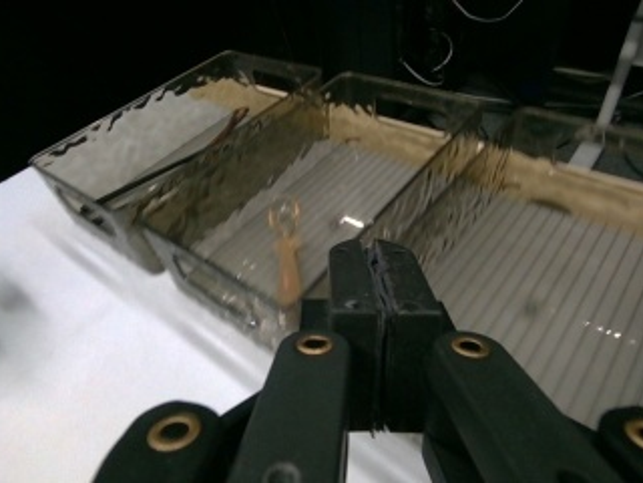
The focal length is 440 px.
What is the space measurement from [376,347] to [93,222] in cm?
39.3

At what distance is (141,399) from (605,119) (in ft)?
5.406

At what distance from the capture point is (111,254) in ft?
1.357

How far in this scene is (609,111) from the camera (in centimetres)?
142.4

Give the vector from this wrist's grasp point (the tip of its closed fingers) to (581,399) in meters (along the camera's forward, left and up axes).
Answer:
(0.147, -0.147, -0.088)

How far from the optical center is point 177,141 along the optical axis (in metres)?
0.524

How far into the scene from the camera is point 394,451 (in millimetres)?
254

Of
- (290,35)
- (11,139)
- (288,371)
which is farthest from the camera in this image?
(290,35)

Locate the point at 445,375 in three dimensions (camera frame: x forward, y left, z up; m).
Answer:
(0.066, -0.019, -0.020)

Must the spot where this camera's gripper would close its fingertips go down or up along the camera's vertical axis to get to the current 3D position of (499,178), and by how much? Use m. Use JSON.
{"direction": "up", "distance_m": 0.063}

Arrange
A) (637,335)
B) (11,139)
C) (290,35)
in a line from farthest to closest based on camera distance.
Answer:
(290,35) > (11,139) > (637,335)

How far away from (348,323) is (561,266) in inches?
12.21

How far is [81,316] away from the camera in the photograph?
36.4cm

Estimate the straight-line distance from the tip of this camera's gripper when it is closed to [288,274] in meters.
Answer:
0.252

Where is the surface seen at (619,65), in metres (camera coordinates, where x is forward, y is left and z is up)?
(1.333, -0.920, 0.543)

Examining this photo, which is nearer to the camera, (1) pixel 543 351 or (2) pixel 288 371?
(2) pixel 288 371

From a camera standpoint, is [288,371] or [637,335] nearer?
[288,371]

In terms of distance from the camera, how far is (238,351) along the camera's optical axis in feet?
1.042

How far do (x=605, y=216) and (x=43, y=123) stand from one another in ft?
2.822

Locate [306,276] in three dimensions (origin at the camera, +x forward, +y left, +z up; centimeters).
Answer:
(35.8, 1.2, -2.9)

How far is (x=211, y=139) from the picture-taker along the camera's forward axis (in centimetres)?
53.2

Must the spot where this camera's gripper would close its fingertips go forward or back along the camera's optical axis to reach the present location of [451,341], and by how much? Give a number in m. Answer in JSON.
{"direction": "back", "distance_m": 0.042}

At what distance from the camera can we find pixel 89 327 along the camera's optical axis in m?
0.355

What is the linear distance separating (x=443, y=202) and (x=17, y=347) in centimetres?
35.2

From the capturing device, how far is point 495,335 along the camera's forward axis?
29.6 cm
